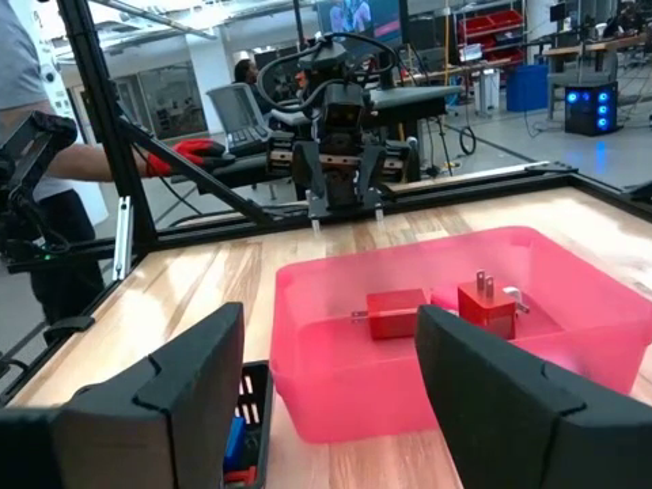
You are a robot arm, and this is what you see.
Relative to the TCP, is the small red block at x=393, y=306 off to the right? yes
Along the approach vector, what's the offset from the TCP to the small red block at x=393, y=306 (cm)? approximately 28.5 cm
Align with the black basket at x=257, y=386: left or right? left
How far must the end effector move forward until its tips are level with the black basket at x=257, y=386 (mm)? approximately 180 mm
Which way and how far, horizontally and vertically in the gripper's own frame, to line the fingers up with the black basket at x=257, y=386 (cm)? 3.6 cm to the left and 16.0 cm down
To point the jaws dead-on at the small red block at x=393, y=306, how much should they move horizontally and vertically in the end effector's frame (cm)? 8.8 cm to the right and 14.8 cm down
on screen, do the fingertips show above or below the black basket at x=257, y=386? above
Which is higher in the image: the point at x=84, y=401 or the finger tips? the finger tips
